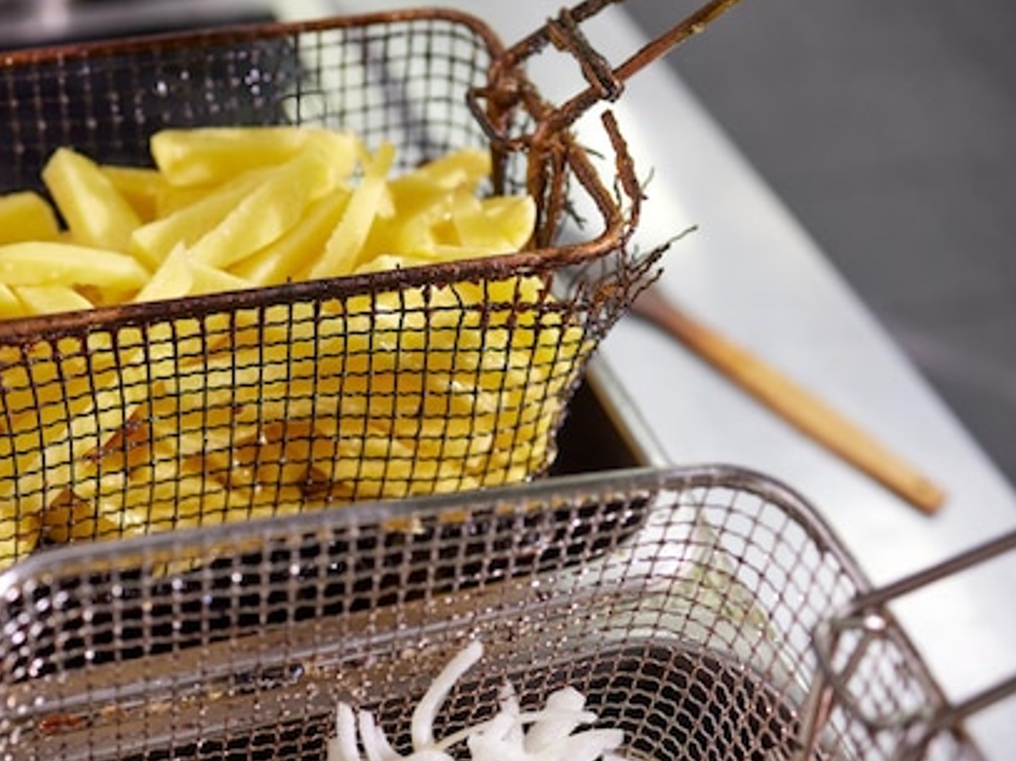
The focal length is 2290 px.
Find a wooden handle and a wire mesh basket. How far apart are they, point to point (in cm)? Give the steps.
Wooden handle: pixel (795, 402), depth ≈ 83.5 cm
Wire mesh basket: pixel (245, 348), depth ≈ 59.6 cm
Offset in the image plane ≈ 19.8 cm
Depth offset = 83.5 - 59.6 = 23.9 cm
Distance = sqrt(offset in the image plane^2 + depth offset^2) = sqrt(19.8^2 + 23.9^2) = 31.0 cm
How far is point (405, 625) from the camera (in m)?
0.615
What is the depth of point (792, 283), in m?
0.906
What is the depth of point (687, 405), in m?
0.834
